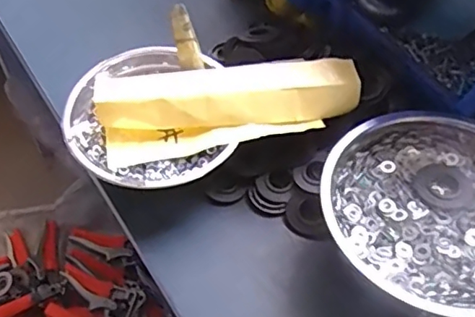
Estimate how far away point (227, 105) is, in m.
0.478
